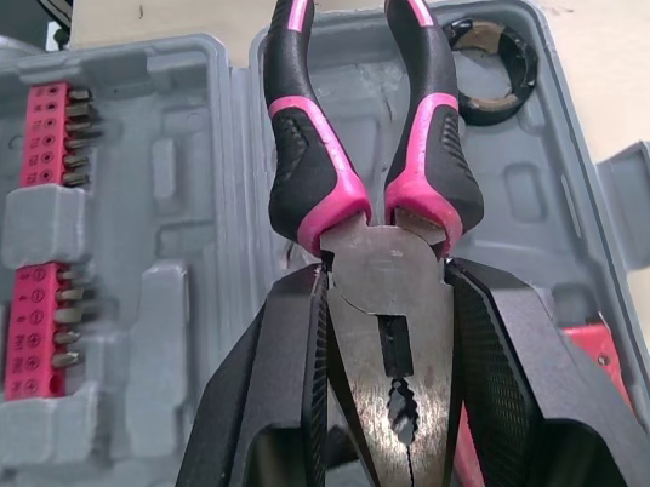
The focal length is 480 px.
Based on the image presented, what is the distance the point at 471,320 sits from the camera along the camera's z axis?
0.265ft

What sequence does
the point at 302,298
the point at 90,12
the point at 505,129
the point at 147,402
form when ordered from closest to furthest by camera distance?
the point at 302,298, the point at 147,402, the point at 505,129, the point at 90,12

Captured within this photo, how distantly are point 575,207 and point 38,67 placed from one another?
0.722ft

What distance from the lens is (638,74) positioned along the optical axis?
0.20 meters

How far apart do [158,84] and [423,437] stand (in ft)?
0.59

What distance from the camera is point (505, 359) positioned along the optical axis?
6.5 cm

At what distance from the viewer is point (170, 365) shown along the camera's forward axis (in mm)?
164

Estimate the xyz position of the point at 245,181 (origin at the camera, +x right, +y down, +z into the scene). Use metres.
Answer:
(-0.030, -0.024, 0.183)

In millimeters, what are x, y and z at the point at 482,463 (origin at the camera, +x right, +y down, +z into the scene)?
(27, 37, 80)

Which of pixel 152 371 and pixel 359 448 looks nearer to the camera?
pixel 359 448

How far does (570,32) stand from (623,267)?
4.77 inches

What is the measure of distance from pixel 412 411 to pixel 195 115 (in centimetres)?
15.8

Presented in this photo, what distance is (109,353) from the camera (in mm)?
174

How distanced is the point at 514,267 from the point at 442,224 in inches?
3.49

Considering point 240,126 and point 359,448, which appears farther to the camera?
point 240,126

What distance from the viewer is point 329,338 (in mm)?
87

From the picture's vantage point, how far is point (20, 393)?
6.51 inches

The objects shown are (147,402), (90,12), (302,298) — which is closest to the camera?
(302,298)

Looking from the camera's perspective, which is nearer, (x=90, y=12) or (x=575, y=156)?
(x=575, y=156)

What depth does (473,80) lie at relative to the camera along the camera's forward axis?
194mm

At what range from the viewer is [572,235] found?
0.17 metres

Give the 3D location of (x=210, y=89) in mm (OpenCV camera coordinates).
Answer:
(-46, -62, 190)

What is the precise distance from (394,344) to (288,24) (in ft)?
0.30
